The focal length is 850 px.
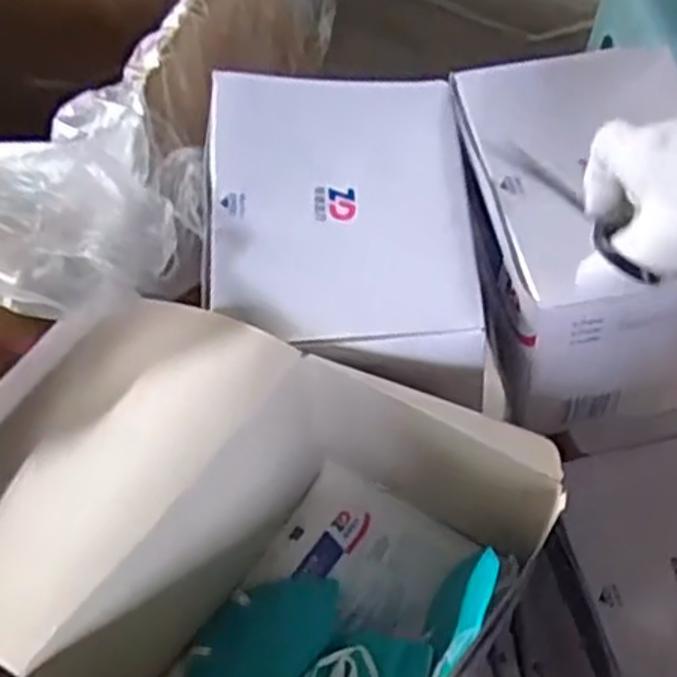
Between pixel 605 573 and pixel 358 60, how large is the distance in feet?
4.46

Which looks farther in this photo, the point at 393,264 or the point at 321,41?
the point at 321,41

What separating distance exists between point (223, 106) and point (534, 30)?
127.0 centimetres

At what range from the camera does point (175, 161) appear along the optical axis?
0.72m

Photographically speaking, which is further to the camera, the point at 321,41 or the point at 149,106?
the point at 321,41

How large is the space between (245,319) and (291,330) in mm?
32

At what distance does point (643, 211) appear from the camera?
50.6cm

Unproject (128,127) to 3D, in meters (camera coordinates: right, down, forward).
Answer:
(-0.143, -0.141, 0.698)

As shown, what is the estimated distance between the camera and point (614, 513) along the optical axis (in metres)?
0.69

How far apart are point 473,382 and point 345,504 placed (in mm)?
153

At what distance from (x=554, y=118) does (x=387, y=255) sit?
227 millimetres

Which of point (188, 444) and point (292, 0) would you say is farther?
point (292, 0)

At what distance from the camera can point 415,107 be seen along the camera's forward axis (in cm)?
76.7

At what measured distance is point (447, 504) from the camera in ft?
2.10

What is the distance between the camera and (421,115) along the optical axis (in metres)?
0.76

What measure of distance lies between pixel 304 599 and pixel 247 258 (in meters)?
0.25

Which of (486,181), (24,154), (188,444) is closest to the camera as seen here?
(188,444)

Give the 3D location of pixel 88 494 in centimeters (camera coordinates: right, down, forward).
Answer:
(-15.3, 10.1, 55.6)

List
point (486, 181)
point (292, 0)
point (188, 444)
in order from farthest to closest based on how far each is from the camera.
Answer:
1. point (292, 0)
2. point (486, 181)
3. point (188, 444)

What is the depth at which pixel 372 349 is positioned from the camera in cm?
61.8

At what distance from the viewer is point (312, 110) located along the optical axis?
0.75 metres

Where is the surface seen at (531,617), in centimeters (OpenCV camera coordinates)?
(18.6, 26.9, 77.9)

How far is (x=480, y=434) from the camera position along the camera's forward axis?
21.80 inches
